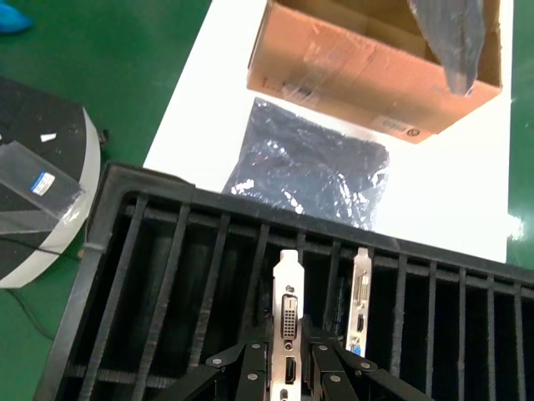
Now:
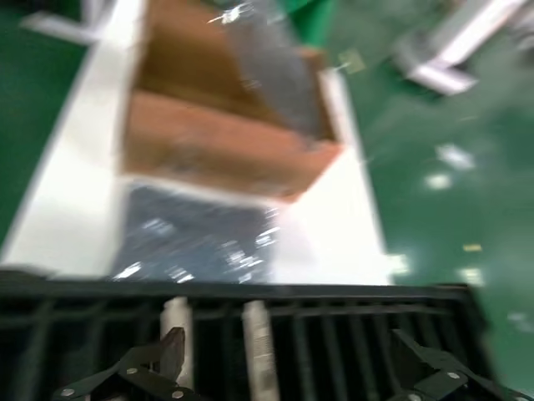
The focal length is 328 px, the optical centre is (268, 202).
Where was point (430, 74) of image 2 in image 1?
out of view
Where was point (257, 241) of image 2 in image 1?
[369, 179]
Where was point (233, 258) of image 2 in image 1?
[341, 191]
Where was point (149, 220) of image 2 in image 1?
[268, 139]
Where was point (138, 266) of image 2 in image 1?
[252, 183]
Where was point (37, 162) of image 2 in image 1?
[170, 64]
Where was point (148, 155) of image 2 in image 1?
[276, 73]
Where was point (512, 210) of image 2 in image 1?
out of view
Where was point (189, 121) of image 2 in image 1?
[326, 40]
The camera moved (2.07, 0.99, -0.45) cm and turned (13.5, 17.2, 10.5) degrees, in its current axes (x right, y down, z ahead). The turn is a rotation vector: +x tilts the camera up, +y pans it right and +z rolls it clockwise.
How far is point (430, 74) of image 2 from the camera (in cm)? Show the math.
In image 1: out of view, so can't triangulate
Depth ≈ 283.3 cm
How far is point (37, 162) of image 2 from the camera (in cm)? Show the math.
In image 1: (170, 64)
Lens distortion: small
Without the rotation = (170, 64) rotated by (-13.5, -17.2, -10.5) degrees = (40, 165)
Parallax in x = 40 - 37 = 3 px, too small to triangulate
Depth ≈ 113.4 cm
